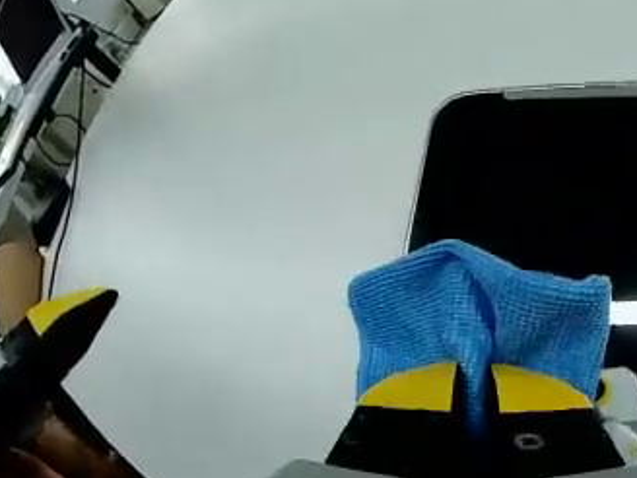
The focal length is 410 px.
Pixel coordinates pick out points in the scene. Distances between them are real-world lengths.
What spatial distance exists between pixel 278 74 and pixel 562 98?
0.686ft

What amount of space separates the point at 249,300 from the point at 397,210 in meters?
0.094

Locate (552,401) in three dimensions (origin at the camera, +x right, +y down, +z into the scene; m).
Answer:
(0.052, 0.041, 0.080)

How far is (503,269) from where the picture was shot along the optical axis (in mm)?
102

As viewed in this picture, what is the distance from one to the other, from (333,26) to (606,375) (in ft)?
0.949

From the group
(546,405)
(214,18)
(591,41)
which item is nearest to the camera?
(546,405)

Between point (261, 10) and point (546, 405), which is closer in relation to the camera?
point (546, 405)

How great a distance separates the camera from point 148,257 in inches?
11.76

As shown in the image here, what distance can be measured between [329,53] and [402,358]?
0.221m

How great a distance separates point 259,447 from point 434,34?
25.1cm

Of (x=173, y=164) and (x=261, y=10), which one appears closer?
(x=173, y=164)

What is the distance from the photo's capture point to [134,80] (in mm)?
536

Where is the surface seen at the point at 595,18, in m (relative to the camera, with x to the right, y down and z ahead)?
(0.142, -0.119, 0.157)

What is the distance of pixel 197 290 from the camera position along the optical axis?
249 millimetres

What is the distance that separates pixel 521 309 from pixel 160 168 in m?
0.324

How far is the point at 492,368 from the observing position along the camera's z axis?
10.3 cm

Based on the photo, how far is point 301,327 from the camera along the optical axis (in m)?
0.192

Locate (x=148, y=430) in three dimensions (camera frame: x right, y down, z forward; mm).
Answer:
(-122, 126, 236)

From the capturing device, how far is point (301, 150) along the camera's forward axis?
23.9cm

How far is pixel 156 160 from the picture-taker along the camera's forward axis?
35.6cm

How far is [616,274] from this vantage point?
11.4 cm

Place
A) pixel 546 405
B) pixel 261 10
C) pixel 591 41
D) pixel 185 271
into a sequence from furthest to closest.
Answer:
pixel 261 10
pixel 185 271
pixel 591 41
pixel 546 405

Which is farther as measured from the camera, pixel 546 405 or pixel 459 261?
pixel 459 261
